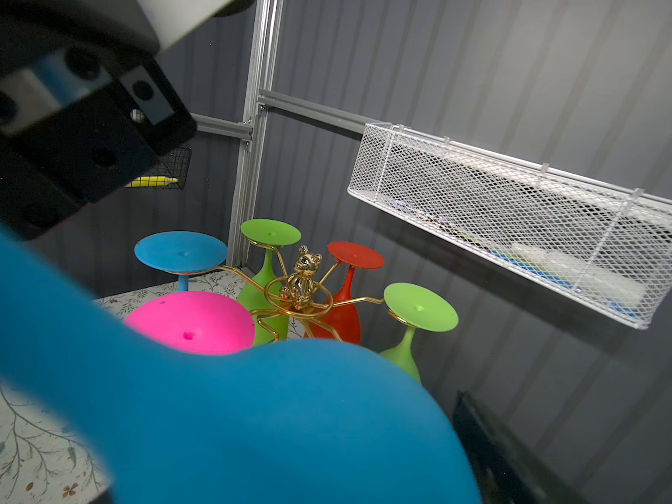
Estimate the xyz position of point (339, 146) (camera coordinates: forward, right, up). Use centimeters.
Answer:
(62.6, 0.7, 22.2)

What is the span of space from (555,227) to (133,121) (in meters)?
0.41

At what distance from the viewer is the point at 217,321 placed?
0.20 m

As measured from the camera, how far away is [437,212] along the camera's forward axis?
1.326 feet

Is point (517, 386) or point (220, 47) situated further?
point (220, 47)

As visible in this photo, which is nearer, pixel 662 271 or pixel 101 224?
pixel 662 271

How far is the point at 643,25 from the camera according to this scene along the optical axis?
316 mm

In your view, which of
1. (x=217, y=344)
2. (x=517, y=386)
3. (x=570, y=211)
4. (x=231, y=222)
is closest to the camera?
(x=217, y=344)

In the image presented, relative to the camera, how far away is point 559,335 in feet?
1.37

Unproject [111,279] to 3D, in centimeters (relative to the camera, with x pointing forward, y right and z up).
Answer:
(67.9, -53.0, -5.9)

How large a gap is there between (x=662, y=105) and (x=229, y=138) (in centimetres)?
79.9

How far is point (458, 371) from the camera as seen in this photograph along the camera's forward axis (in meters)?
0.53

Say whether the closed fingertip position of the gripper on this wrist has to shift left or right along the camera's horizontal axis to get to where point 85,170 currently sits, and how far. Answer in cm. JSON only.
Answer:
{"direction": "left", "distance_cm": 8.3}

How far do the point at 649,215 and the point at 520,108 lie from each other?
0.23 m

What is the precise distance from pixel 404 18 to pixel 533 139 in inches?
11.93

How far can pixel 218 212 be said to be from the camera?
0.82 meters

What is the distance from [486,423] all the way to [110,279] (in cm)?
83.0

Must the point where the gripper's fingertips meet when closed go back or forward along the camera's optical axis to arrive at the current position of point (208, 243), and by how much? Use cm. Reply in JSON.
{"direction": "forward", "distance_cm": 19.2}

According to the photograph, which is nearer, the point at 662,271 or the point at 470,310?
the point at 662,271

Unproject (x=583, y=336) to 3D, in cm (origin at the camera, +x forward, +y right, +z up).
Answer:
(39.8, 35.4, -11.2)

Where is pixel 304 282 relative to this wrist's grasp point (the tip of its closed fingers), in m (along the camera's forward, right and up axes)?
(0.169, -0.030, 0.022)

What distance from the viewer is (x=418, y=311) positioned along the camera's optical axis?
0.928ft

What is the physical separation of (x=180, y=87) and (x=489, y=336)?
78.2 centimetres

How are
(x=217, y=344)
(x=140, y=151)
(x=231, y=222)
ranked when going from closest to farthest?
(x=140, y=151) → (x=217, y=344) → (x=231, y=222)

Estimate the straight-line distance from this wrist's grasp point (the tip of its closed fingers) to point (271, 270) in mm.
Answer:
297

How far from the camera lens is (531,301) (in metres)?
0.43

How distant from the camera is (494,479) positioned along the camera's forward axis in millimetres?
63
